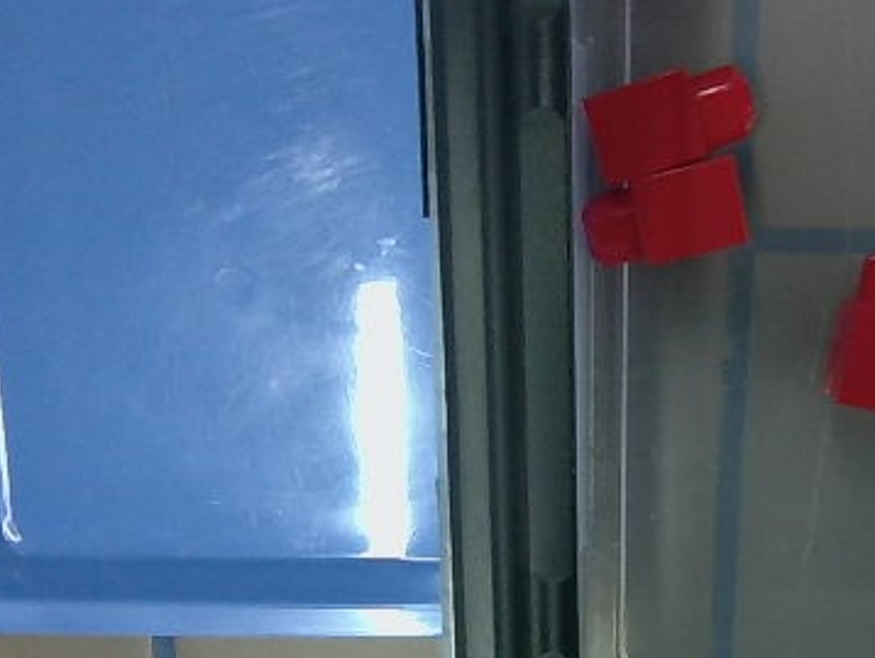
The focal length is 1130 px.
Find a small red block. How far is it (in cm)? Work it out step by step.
Location: (661, 121)
Edge pixels: (595, 143), (751, 93)
Size in the image = √((751 - 595)² + (143 - 93)²) = 164 px
Real size ≈ 5.8 cm
Distance = focal length × real size / size in the image = 1130 × 5.8 / 164 = 40.0 cm
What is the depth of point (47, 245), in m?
0.45
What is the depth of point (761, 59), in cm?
42.6
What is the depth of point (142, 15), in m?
0.43
